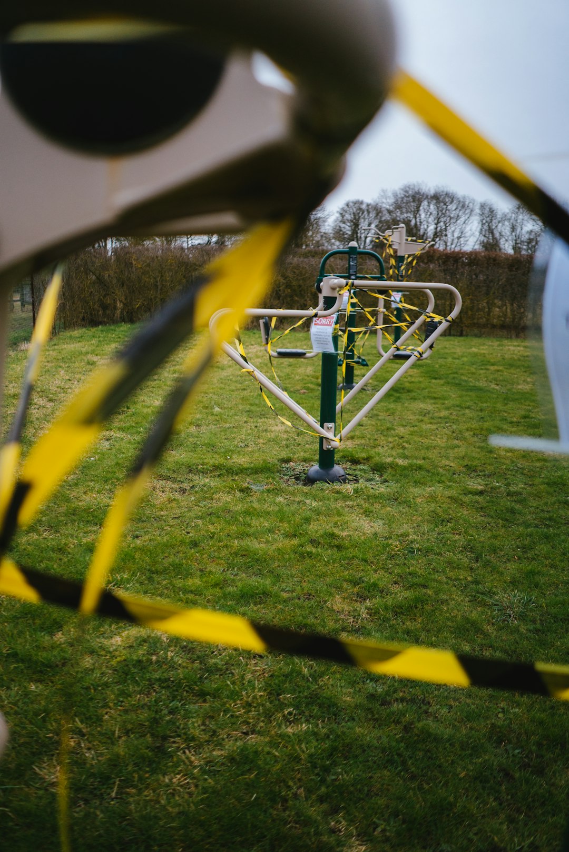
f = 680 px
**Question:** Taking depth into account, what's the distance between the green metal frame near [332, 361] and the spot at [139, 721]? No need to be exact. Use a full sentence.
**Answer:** The distance from the green metal frame near [332, 361] to the spot at [139, 721] is 258 centimetres.

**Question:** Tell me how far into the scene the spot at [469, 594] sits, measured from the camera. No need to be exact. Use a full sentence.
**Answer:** The spot at [469, 594] has a depth from the camera of 364 centimetres.

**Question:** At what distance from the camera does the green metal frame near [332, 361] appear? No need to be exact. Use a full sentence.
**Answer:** In this image, the depth of the green metal frame near [332, 361] is roughly 457 centimetres.

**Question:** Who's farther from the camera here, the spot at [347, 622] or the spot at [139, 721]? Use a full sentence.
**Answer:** Of the spot at [347, 622] and the spot at [139, 721], the more distant from the viewpoint is the spot at [347, 622].

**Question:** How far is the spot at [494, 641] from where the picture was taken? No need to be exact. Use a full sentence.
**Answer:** The photo places the spot at [494, 641] at a depth of 330 centimetres.

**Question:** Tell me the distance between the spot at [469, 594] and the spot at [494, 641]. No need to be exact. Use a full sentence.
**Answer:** The estimated distance from the spot at [494, 641] to the spot at [469, 594] is 37 centimetres.

